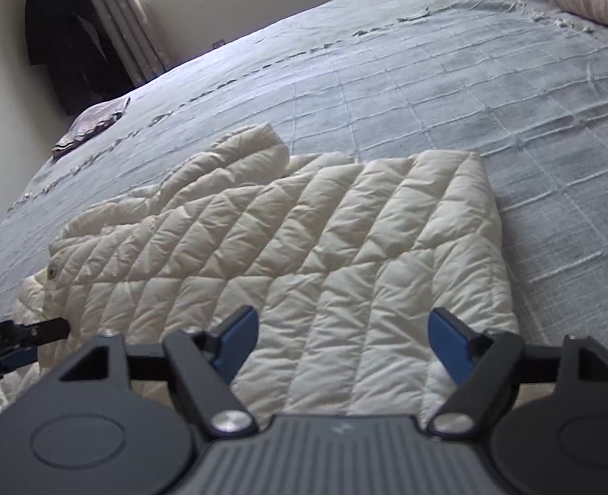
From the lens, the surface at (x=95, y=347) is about 83mm away.
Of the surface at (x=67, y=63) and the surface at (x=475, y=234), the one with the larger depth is the surface at (x=67, y=63).
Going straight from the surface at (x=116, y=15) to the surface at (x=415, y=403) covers 2541mm.
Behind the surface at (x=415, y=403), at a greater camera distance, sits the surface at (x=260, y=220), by 98mm.
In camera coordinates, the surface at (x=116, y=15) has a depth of 1803mm.
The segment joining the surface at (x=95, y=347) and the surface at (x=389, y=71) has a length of 526mm.
